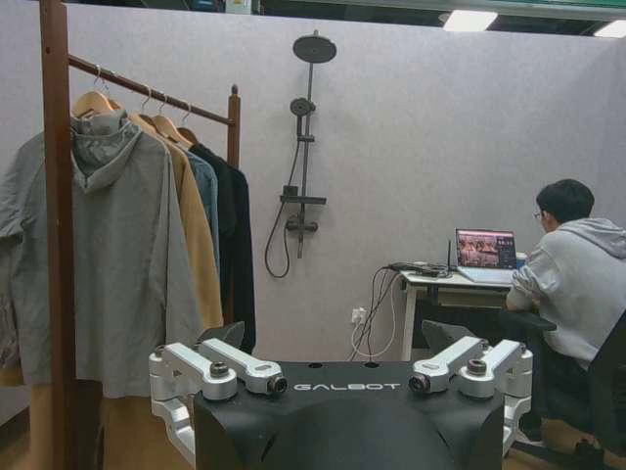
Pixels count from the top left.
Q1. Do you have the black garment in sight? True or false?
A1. true

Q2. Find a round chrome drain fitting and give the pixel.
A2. I can't tell, because I don't see any round chrome drain fitting.

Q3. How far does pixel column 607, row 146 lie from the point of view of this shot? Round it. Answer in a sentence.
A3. The depth of pixel column 607, row 146 is 2.3 metres.

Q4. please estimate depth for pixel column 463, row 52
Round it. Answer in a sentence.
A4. Pixel column 463, row 52 has a depth from the camera of 2.3 metres.

